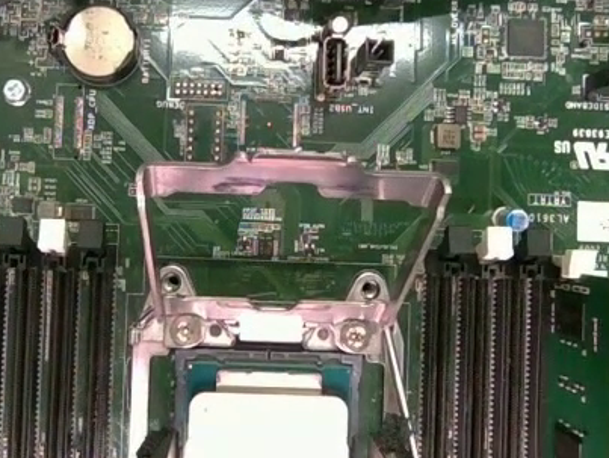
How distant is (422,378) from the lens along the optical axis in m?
0.175

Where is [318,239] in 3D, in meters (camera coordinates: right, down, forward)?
(0.004, 0.003, 0.173)

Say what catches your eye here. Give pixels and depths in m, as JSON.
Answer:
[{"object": "green module", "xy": [581, 407], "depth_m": 0.159}, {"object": "motherboard socket", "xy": [166, 384], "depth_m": 0.167}]

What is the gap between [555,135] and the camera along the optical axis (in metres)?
0.182

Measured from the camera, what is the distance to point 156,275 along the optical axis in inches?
6.53

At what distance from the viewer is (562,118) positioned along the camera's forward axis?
0.182m

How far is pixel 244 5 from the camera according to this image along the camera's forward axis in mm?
170

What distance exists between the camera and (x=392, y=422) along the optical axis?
174 mm

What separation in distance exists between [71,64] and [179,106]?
1.27 inches

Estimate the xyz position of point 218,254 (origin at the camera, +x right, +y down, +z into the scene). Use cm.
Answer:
(-2.5, 0.7, 17.0)

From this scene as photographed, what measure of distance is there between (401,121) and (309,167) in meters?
0.030

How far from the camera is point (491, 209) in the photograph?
17.9cm

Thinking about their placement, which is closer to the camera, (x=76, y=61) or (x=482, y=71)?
(x=76, y=61)

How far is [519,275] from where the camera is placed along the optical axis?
0.172 m

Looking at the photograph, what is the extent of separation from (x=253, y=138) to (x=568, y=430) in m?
0.114
